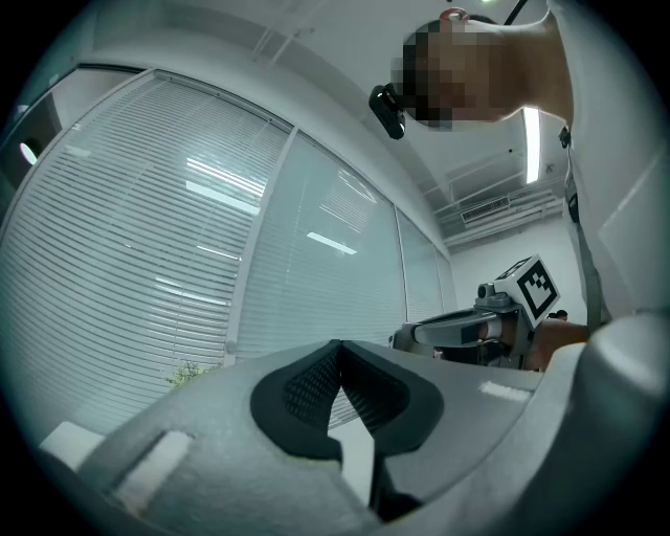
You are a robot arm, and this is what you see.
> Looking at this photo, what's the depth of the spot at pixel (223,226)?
It's roughly 47.5 cm from the lens.
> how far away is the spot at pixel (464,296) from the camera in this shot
Approximately 241.5 cm.
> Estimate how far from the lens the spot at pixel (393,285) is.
It's 106.5 cm away.
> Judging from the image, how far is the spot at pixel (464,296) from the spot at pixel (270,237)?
326.2 cm
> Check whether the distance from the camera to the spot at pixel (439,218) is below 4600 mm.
yes
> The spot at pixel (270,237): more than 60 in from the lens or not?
no
